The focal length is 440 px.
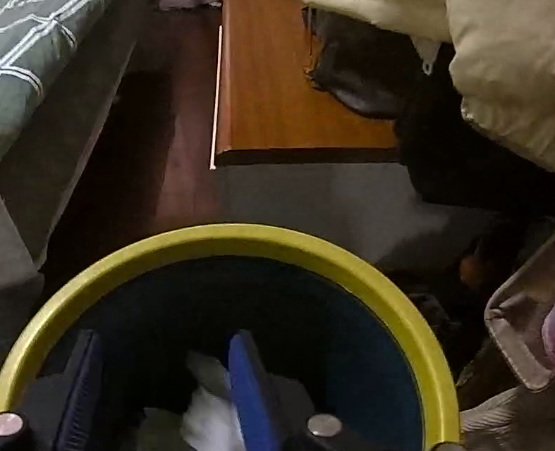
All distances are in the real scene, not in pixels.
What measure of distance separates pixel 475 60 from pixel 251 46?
0.64m

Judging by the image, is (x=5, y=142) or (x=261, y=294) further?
(x=5, y=142)

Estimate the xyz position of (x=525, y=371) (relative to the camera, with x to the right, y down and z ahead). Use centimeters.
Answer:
(16.9, 9.0, 24.0)

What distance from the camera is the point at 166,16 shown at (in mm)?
2491

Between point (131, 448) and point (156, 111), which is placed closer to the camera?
point (131, 448)

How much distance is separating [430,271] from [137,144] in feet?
4.12

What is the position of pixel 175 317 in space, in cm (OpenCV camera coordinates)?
(-6.5, 6.0, 27.2)

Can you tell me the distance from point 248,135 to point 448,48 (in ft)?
1.11

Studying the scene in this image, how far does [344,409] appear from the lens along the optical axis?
0.28 meters

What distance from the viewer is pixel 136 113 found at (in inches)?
68.23

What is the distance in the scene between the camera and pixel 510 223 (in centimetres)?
45.6

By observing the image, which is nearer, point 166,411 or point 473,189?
point 166,411

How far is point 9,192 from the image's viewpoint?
72.0cm

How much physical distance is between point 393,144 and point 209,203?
91.2 centimetres

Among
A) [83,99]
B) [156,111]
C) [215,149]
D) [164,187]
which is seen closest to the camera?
[215,149]

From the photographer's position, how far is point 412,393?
0.21 m

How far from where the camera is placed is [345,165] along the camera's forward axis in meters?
0.54

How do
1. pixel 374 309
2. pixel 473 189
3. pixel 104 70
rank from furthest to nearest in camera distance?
pixel 104 70
pixel 473 189
pixel 374 309

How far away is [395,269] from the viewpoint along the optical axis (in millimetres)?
681

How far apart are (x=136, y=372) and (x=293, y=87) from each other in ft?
1.59

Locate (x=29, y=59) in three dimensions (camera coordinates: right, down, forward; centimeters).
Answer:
(-52.6, -38.0, 79.3)

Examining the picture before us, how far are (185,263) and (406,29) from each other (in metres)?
0.19

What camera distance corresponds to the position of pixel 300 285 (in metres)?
0.26
